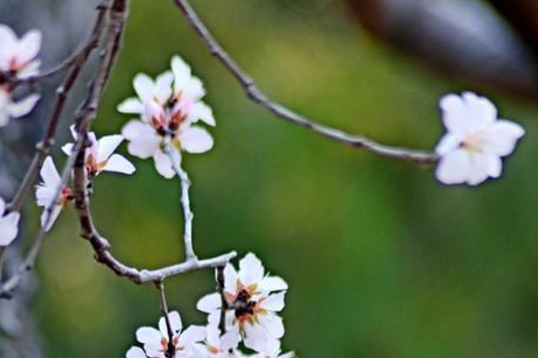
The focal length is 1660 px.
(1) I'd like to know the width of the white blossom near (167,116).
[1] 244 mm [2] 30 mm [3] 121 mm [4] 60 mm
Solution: [2]
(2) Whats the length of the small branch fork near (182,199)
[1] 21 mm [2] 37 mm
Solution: [2]
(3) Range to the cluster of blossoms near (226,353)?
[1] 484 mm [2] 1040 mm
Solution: [1]
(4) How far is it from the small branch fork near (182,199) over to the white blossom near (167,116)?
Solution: 26 mm
